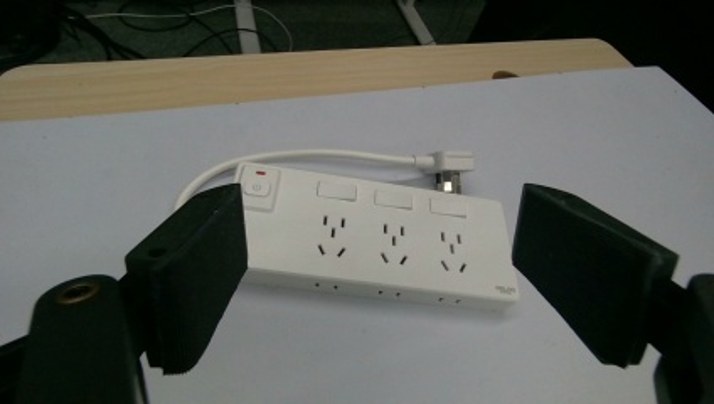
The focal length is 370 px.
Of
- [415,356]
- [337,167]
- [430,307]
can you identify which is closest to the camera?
[415,356]

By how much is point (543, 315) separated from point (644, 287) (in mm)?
235

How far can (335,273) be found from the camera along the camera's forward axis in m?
0.241

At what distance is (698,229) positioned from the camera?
0.360 meters

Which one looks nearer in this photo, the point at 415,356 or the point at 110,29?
the point at 415,356

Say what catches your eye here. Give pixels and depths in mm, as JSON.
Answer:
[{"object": "plug", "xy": [447, 160], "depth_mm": 301}]

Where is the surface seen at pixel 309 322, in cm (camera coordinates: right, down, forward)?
(-3.2, 8.0, 24.4)

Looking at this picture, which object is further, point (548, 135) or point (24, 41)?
point (24, 41)

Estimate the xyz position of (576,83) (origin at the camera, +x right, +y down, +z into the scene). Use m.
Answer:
(0.279, -0.151, 0.462)

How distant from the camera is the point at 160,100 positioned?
13.90 inches

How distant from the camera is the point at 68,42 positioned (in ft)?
3.935

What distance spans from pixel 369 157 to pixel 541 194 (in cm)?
21.0

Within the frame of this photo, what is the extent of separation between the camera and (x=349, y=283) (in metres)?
0.243

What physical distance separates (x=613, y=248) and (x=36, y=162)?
1.169 ft

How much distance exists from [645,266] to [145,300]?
9.3 cm

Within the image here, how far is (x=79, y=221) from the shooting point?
0.254m

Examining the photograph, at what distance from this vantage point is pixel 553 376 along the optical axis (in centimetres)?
25.3

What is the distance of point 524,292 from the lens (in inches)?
11.20
